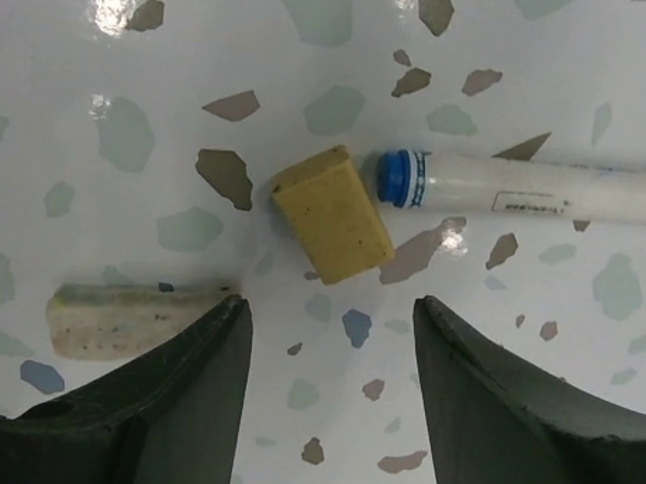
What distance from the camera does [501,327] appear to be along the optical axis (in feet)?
0.602

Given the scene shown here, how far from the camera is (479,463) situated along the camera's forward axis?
0.084 m

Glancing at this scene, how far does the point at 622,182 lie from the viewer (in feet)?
0.471

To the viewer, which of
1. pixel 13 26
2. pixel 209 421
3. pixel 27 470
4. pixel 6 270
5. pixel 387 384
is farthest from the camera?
pixel 387 384

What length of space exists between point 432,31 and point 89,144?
0.296 ft

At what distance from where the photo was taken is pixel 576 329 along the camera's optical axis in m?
0.187

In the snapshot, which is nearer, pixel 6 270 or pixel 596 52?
pixel 596 52

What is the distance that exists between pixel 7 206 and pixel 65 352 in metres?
0.045

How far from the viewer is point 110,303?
0.516ft

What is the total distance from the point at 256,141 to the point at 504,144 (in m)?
0.067

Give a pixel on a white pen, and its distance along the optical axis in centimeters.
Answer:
(577, 189), 14.2 centimeters

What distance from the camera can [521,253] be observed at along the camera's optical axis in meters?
0.169

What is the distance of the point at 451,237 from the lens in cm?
16.4

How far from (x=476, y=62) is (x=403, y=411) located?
0.125 metres

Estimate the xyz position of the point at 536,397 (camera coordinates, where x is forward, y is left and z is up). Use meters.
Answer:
(0.081, -0.032, -0.023)

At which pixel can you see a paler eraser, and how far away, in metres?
(118, 320), 0.157 metres

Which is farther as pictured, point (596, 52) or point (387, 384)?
point (387, 384)

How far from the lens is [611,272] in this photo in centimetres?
17.5

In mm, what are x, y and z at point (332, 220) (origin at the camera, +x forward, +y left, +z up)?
(143, -3, 6)

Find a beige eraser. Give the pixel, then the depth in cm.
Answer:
(331, 213), 14.2 cm
